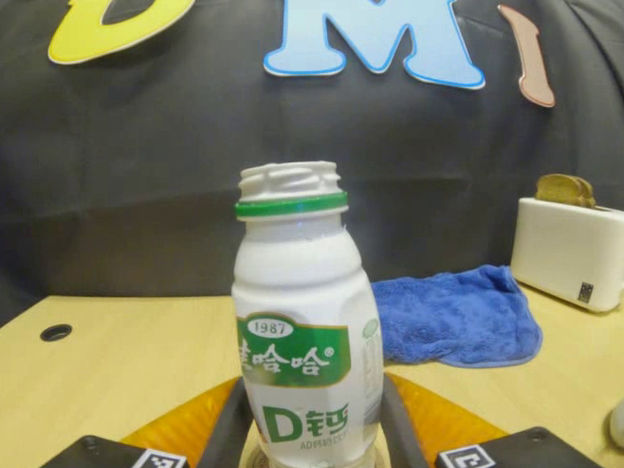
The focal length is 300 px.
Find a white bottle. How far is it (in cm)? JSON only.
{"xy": [305, 321], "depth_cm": 9.1}
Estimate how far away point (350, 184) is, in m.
0.44
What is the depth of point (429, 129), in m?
0.43
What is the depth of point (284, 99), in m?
0.39
